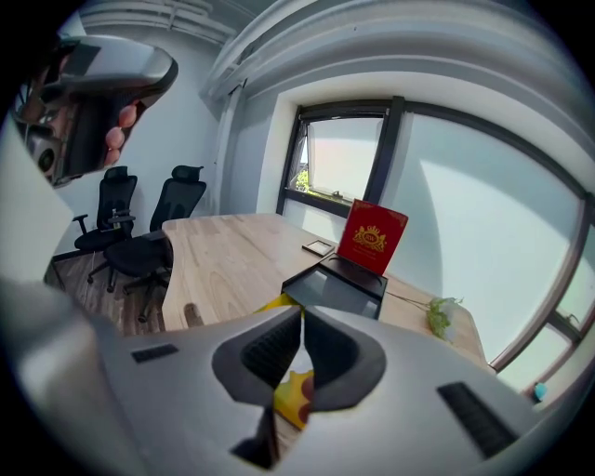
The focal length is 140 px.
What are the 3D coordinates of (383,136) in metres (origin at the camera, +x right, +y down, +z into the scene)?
(0.560, -0.682, 0.747)

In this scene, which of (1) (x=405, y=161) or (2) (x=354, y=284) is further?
(1) (x=405, y=161)

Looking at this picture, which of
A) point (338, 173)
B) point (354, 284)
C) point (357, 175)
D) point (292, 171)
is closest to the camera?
point (354, 284)

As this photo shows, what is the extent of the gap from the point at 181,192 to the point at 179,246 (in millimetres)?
908

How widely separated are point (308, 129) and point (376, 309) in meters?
1.611

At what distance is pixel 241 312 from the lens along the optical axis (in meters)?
0.277

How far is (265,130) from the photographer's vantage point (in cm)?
109.9

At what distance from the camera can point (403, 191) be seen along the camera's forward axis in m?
0.795

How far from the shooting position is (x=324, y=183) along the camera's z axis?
4.549ft

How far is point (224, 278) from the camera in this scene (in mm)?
360

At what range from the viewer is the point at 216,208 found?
5.348 ft

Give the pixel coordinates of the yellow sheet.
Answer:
(295, 398)

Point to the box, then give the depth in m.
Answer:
[339, 283], 0.354 m

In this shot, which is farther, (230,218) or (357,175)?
(357,175)

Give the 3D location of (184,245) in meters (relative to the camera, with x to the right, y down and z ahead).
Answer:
(-0.444, 0.036, 0.444)

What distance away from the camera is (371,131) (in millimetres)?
912

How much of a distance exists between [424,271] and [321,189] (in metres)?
1.190

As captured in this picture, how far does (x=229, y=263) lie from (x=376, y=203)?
3.036 ft

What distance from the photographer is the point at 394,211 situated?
352 mm
